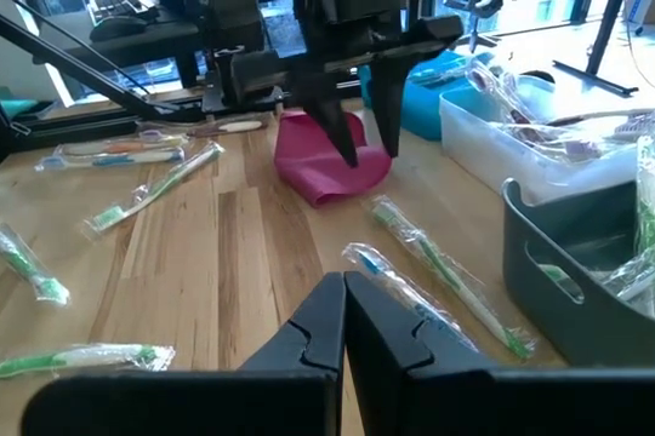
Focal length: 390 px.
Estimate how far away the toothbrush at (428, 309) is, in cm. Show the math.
Real size ≈ 12.6 cm
Edges: (350, 244), (477, 349)
Apparent size = √((477 − 350)² + (349 − 244)²) = 165 px
Depth = focal length × real size / apparent size = 390 × 12.6 / 165 = 29.8 cm
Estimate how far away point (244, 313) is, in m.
0.299
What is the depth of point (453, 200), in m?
0.390
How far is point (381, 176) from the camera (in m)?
0.409
